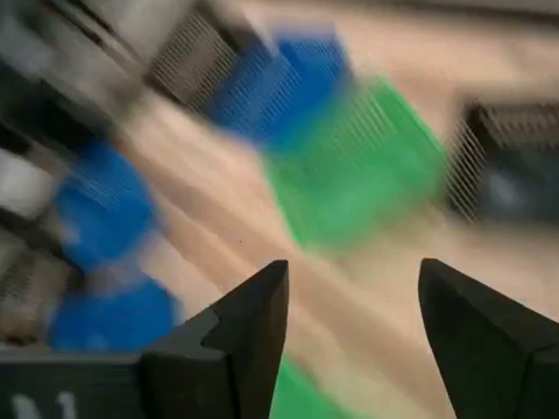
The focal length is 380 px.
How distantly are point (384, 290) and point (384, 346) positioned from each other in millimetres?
48

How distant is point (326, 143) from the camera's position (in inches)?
15.34

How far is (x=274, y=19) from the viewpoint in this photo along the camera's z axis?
52.9 centimetres

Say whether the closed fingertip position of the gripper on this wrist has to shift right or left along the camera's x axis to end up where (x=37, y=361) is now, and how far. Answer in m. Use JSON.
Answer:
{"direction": "left", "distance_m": 0.044}

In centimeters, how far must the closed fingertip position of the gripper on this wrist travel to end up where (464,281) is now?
3.1

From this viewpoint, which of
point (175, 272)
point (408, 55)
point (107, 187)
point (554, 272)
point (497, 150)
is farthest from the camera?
point (107, 187)

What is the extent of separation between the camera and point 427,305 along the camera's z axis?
0.094 m

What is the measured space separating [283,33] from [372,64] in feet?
0.496

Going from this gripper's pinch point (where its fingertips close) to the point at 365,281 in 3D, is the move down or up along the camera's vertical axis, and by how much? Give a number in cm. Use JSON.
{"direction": "down", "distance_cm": 4.7}

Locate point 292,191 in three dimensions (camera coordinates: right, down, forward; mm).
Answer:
(15, -19, 394)

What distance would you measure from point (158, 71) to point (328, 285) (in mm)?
398

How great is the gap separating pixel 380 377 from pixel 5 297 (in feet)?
1.704

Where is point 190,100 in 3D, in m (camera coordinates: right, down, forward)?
(-0.120, -0.149, 0.532)

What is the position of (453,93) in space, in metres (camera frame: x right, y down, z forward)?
(0.173, -0.115, 0.359)

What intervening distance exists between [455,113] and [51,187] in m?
0.596

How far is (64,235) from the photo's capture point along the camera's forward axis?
583mm

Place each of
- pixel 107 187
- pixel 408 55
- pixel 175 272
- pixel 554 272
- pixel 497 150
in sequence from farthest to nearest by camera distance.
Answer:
pixel 107 187
pixel 175 272
pixel 408 55
pixel 497 150
pixel 554 272

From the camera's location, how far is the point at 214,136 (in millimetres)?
510

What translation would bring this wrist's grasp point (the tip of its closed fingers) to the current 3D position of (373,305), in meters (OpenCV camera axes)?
(0.063, 0.068, 0.227)

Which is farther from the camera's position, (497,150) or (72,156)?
(72,156)

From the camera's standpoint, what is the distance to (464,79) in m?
0.358

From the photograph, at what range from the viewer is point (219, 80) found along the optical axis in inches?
19.84

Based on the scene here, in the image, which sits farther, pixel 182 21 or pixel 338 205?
pixel 182 21

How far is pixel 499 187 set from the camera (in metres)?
0.310

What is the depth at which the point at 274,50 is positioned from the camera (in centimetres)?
47.9

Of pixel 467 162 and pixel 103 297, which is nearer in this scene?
pixel 467 162

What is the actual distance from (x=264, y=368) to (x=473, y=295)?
0.046 meters
